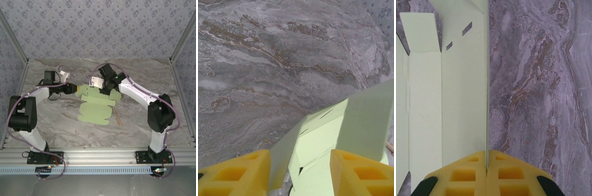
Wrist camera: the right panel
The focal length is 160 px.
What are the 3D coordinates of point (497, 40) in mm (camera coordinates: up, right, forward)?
(87, 5, 242)

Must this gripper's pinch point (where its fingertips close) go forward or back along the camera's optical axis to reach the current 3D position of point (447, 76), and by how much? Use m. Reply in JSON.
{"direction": "forward", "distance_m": 0.083}

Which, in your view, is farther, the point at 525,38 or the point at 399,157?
the point at 525,38

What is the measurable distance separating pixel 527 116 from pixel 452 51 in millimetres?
164

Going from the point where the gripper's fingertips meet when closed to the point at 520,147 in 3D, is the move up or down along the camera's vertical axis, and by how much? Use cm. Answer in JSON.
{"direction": "down", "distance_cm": 4.6}

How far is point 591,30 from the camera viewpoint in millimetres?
333

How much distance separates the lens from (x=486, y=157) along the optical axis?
79 mm

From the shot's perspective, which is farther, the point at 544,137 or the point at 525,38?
the point at 544,137

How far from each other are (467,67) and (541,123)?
7.70 inches

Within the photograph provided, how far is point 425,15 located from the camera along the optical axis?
0.15m

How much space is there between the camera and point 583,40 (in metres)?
0.32

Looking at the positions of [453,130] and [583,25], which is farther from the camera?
[583,25]

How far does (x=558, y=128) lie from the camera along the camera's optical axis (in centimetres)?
29.9

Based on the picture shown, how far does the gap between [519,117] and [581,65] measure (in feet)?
0.57

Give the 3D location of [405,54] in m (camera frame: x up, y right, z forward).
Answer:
(0.052, -0.105, 0.182)

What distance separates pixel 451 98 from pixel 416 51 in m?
0.08

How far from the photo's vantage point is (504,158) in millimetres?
80

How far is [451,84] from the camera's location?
16.5 cm

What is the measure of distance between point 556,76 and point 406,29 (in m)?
0.25

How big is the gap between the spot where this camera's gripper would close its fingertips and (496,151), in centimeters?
0.9

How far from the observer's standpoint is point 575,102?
1.040 ft

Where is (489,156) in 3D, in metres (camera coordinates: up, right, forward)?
(-0.030, -0.002, 0.082)

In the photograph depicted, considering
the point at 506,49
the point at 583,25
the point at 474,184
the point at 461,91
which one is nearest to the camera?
the point at 474,184

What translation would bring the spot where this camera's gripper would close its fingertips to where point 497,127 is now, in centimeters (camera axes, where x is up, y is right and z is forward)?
(-1.0, 0.9, 15.1)

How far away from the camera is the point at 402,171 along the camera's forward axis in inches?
7.10

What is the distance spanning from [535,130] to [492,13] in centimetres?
20.0

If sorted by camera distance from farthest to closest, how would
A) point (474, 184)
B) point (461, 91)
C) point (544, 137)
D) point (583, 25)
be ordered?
point (583, 25) > point (544, 137) > point (461, 91) > point (474, 184)
